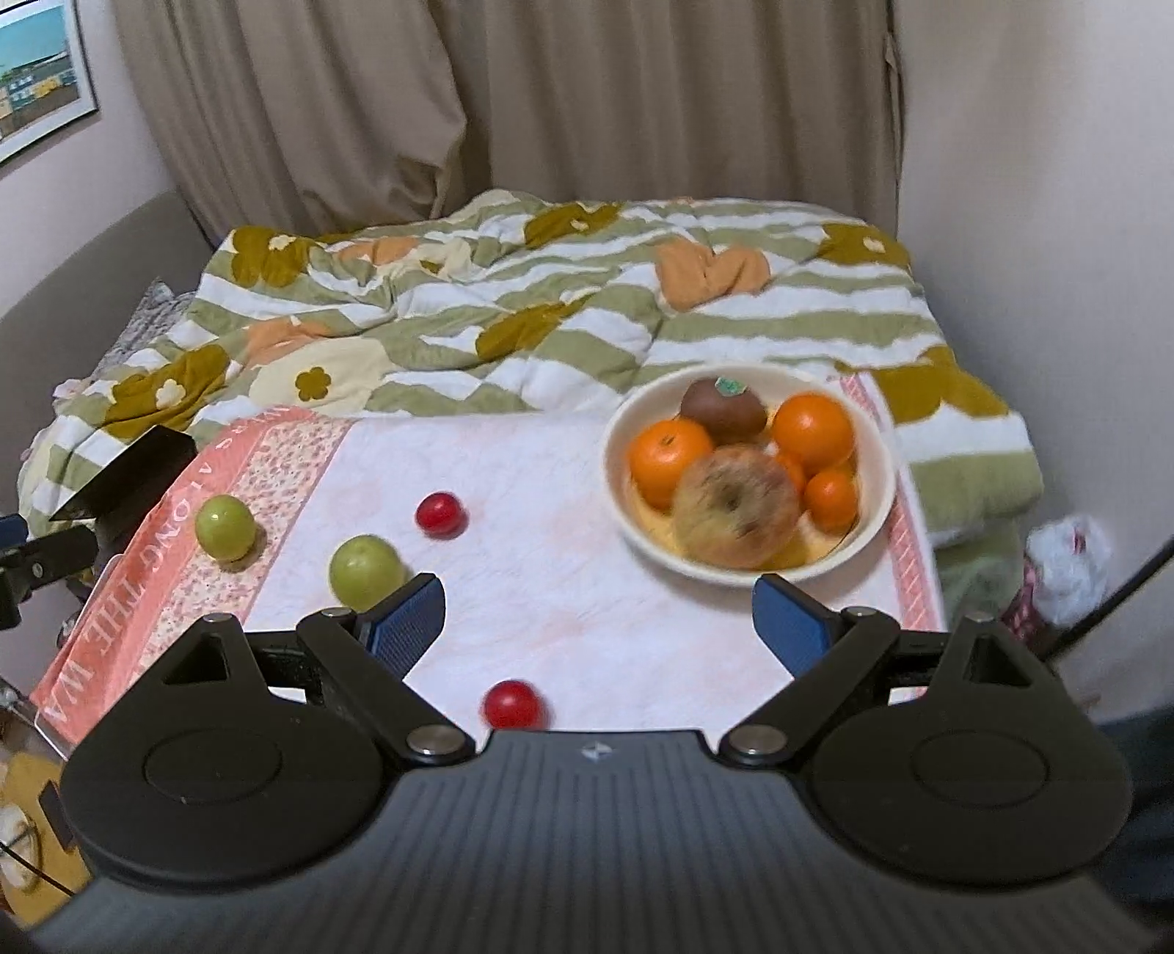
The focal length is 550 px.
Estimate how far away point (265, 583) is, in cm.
36.5
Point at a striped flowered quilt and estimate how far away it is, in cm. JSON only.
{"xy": [405, 312], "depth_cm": 103.7}
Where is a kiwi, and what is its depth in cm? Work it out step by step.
Pixel: (723, 405)
Opposite edges: (692, 384), (757, 436)
Span in pixels = √((757 - 692)² + (436 - 384)²) = 83 px
Actual span ≈ 6.0 cm
Depth = focal length · actual span / span in pixels = 550 · 6.0 / 83 = 39.8 cm
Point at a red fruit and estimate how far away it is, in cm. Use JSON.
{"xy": [511, 704], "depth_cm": 26.2}
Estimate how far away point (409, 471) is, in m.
0.43
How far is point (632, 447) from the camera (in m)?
0.36
